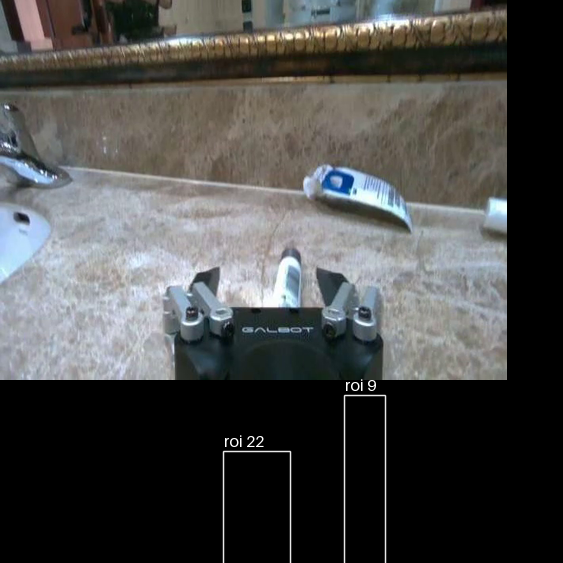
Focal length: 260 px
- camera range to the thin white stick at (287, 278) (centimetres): 22.5
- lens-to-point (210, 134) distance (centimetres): 43.3
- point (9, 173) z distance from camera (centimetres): 47.3
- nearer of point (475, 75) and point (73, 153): point (475, 75)
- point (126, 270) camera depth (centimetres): 28.0
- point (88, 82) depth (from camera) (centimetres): 48.2
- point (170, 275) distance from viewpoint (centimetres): 27.1
